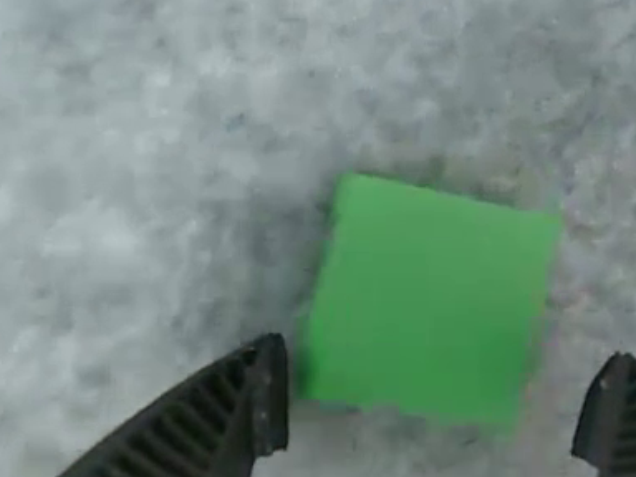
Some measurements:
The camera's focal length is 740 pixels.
* **sensor-to-green square at column 431, row 300 distance:** 12.0 centimeters
* **the spot at pixel column 303, row 333 range from camera:** 12.4 centimeters
* **the spot at pixel column 289, row 368 distance from viewpoint:** 12.8 centimeters
* **distance the green square at column 431, row 300 to the spot at pixel column 289, row 368:** 2.7 centimeters
* **camera range to the spot at pixel column 615, row 58:** 12.8 centimeters
* **camera-to-spot at pixel column 438, row 290 distance:** 12.0 centimeters
